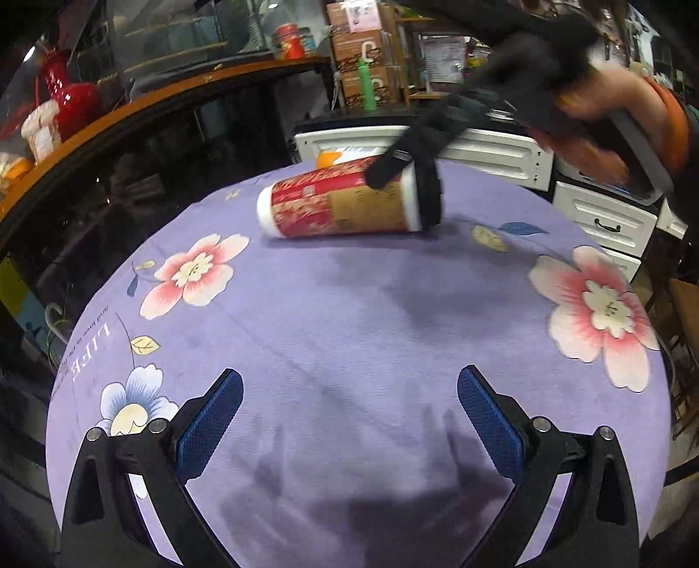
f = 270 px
<question>Please report the distance between the lens and point column 208, row 299. (in centimeters) Tell me briefly.</question>
<answer>The camera is 24.9 centimeters from point column 208, row 299.</answer>
<question>What distance separates point column 524, row 339 from the camera in centimeters? Tell me briefly.</question>
<answer>I'd say 16.0 centimeters.</answer>
<question>How far is point column 490, row 485 from where the picture was taken in centimeters? Tell me briefly.</question>
<answer>The camera is 10.2 centimeters from point column 490, row 485.</answer>
<question>So how far is point column 525, row 270 from point column 482, row 195 in centimeters? Tell me briefly.</question>
<answer>~14.6 centimeters</answer>
<question>Distance, point column 318, row 78 to point column 524, row 339 in centimeters? Tell me briefly.</question>
<answer>The distance is about 125.3 centimeters.</answer>
<question>Give me the range from the camera to point column 482, row 195. (in centimeters) Tell me briefly.</question>
<answer>It's about 30.1 centimeters away.</answer>
<question>How far into the scene is point column 318, row 78, counting from the camera in centimeters? Tell me briefly.</question>
<answer>Approximately 89.4 centimeters.</answer>
<question>Could you estimate how far point column 394, row 461 is from the camera in centimeters? Tell me briefly.</question>
<answer>The depth is 12.5 centimeters.</answer>
